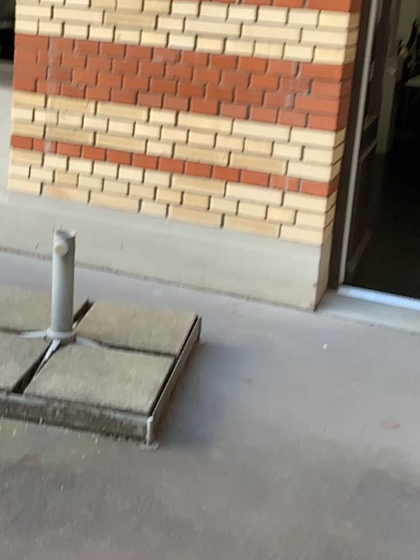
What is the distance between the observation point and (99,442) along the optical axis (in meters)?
2.91

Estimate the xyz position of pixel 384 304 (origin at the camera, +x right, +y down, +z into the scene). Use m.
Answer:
(0.76, 0.10, 4.26)

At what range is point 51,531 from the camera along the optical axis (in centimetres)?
246

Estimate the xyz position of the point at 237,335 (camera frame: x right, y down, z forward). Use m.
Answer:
(0.11, 0.22, 3.81)

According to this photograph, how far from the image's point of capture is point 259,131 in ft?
13.3

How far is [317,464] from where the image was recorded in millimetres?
2917

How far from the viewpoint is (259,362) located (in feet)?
11.8

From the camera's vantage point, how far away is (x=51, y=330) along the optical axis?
3394 mm

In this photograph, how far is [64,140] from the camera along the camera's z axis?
4.39 m

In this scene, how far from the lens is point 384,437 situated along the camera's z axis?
10.2ft

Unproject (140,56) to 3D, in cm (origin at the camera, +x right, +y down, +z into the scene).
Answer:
(-31, -100, 415)

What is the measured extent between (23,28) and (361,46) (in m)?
1.55

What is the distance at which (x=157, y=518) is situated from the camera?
2563 mm
